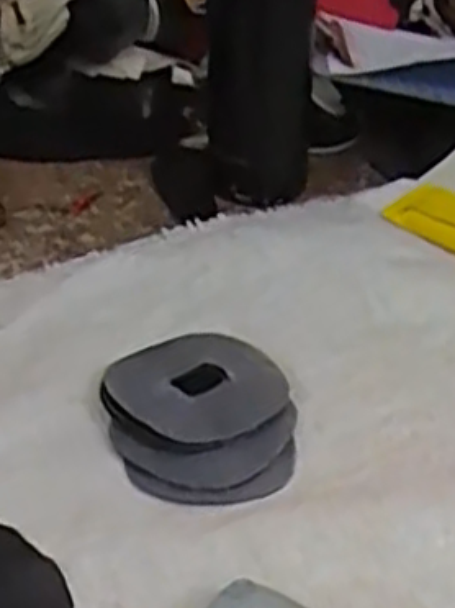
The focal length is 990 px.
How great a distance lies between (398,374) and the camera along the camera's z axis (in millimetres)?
503

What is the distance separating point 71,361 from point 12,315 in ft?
0.17

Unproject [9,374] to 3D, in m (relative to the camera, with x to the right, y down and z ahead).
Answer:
(-0.107, 0.035, 0.489)

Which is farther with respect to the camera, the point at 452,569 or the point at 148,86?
the point at 148,86

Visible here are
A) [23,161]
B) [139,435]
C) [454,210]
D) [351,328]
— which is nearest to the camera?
[139,435]

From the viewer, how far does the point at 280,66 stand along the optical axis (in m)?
0.64

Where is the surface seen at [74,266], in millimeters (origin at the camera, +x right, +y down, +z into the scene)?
(-87, -21, 568)

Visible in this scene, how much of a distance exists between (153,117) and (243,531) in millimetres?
411

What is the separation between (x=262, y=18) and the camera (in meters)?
0.62

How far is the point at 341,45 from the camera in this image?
2.228ft

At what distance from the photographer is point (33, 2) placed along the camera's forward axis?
79.2 centimetres

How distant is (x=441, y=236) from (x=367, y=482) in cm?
22.3

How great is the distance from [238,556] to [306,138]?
0.35m

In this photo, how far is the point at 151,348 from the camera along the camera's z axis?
0.50m

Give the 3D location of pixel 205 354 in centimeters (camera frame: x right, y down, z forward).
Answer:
(-1.1, 2.6, 49.7)

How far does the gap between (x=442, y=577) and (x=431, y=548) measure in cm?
1.4

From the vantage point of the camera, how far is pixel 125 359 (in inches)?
19.47

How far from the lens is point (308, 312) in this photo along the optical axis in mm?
535

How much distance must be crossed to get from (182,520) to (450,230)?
0.930 ft

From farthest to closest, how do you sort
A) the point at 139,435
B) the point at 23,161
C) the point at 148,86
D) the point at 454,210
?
1. the point at 148,86
2. the point at 23,161
3. the point at 454,210
4. the point at 139,435

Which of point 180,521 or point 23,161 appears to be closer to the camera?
point 180,521

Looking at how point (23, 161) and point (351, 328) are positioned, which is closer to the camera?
point (351, 328)

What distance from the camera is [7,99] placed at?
0.73 m
